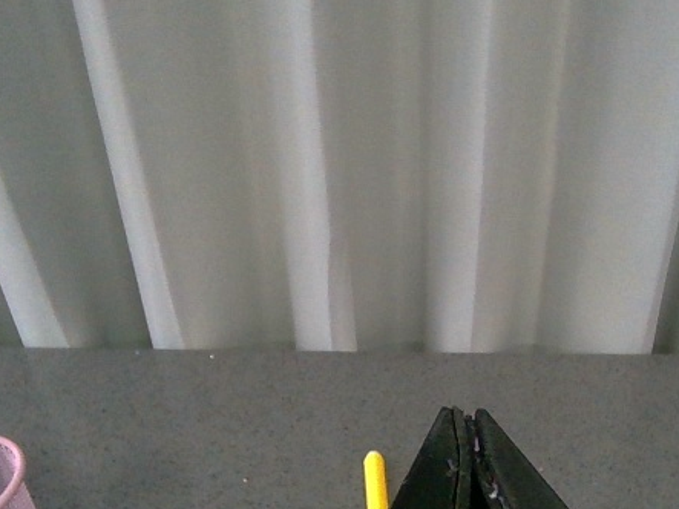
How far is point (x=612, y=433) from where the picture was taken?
approx. 0.502 metres

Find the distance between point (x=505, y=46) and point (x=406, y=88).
approx. 0.101 metres

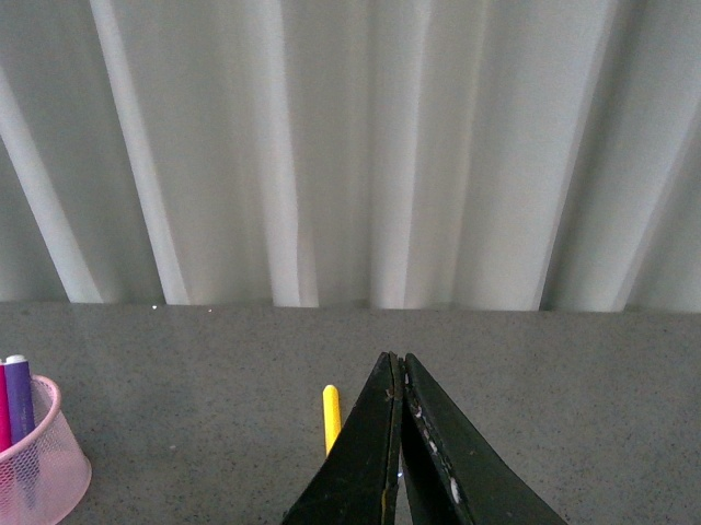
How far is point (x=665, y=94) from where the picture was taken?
approx. 0.463 metres

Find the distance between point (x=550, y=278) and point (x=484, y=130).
approx. 0.248 metres

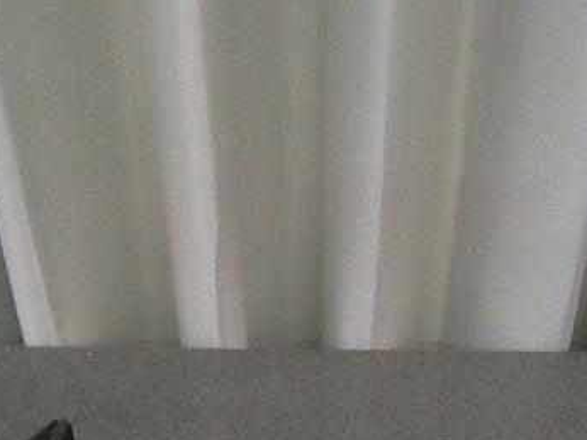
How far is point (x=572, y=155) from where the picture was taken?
approx. 0.562 metres

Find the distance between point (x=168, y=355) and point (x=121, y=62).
approx. 0.270 metres

